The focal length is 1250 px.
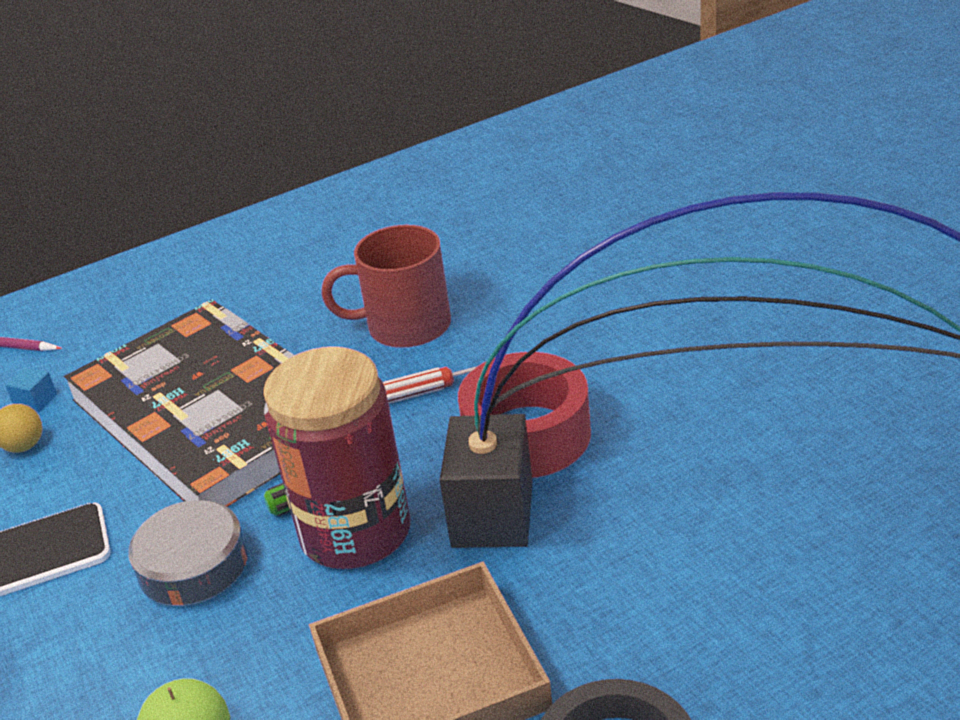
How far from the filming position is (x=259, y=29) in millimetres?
3795

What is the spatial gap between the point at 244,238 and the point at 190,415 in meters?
0.342

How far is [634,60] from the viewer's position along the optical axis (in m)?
3.327

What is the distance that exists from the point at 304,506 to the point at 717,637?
0.307m

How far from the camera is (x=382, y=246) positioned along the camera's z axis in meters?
1.191

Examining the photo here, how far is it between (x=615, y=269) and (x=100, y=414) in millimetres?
507

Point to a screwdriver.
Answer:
(421,383)

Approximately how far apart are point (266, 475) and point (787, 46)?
3.126ft

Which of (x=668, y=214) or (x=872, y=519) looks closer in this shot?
(x=668, y=214)

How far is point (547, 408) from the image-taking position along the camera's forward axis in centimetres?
107.8

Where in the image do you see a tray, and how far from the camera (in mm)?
(433, 655), 871 mm

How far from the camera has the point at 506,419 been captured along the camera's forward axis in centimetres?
95.7

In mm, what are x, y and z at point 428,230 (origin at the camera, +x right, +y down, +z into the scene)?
(-48, -121, 1172)

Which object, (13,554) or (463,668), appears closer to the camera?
(463,668)

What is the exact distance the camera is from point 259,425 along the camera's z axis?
1.056m

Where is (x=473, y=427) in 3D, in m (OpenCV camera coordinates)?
(-0.005, 0.051, 0.953)

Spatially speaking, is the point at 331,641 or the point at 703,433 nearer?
the point at 331,641

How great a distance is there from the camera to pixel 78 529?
100.7 cm

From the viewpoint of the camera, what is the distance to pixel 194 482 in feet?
3.301
